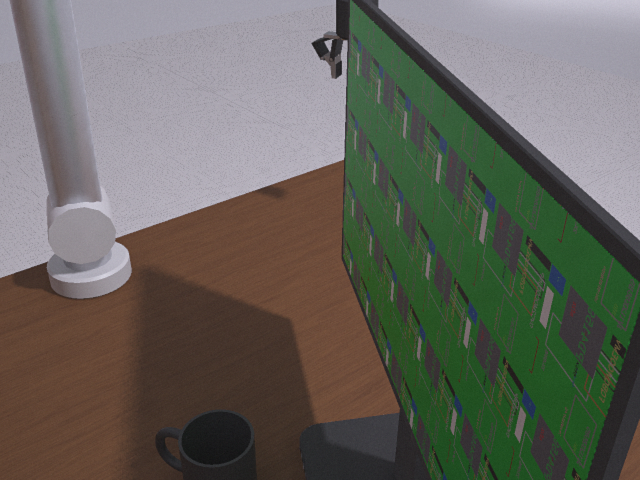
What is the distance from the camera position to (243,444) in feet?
2.286

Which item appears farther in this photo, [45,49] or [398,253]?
[45,49]

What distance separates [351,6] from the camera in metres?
0.668

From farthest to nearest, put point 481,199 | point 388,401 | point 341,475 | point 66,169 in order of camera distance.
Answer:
point 66,169 > point 388,401 > point 341,475 > point 481,199

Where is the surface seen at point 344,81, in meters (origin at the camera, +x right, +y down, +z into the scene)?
(0.161, -1.041, 4.476)

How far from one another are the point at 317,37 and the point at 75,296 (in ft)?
15.563

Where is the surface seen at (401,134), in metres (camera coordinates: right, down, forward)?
(0.065, -0.084, 0.541)

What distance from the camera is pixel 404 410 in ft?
1.990

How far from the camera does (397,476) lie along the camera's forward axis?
695 millimetres

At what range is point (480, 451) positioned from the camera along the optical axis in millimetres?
433

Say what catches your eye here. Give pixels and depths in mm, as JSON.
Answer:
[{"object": "mug", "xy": [212, 447], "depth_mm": 708}]

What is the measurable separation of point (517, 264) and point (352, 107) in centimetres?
38.3

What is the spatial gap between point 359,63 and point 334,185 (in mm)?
642

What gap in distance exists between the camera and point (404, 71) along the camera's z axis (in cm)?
51.8

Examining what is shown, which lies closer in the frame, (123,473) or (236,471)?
(236,471)

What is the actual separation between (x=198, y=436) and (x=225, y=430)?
0.091ft

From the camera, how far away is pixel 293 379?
0.841m

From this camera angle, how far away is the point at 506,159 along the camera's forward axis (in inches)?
14.11
